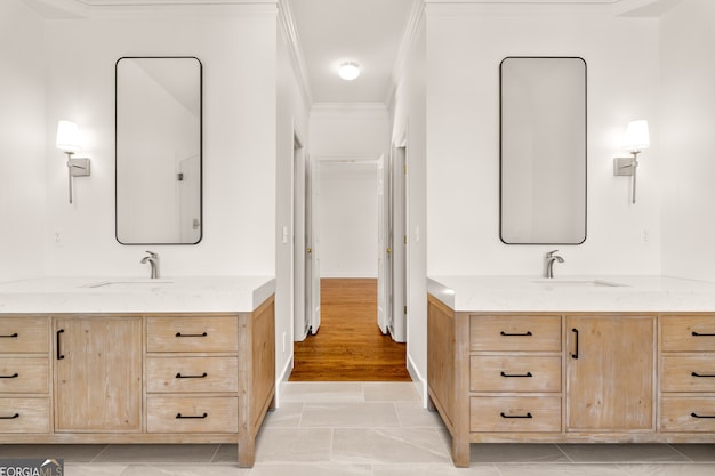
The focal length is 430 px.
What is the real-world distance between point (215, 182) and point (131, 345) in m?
1.11

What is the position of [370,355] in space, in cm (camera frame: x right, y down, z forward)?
(12, 109, 395)

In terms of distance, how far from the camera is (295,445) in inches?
88.2

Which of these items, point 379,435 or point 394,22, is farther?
point 394,22

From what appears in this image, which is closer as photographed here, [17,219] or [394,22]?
[17,219]

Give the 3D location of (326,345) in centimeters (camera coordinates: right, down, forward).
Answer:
(-32, 109, 431)

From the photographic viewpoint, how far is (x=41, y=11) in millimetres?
2639

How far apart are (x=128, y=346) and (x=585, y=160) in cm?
281

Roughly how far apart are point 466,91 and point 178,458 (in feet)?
8.64

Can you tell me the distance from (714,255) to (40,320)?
3.48 meters

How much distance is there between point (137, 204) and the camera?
2696mm

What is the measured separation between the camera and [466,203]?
2692mm

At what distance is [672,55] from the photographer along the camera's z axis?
263cm

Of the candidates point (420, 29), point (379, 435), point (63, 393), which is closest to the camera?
point (63, 393)

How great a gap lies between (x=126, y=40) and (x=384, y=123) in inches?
119

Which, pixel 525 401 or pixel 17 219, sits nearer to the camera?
pixel 525 401

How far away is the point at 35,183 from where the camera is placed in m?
2.65

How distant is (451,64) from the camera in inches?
106

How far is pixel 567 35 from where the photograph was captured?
2.72m

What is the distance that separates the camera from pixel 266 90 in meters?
2.70

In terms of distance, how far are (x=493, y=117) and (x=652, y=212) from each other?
1188 millimetres

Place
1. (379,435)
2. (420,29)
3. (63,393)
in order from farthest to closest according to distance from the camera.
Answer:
(420,29) → (379,435) → (63,393)

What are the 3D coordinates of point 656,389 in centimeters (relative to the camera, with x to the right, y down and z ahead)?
(142, 72, 202)
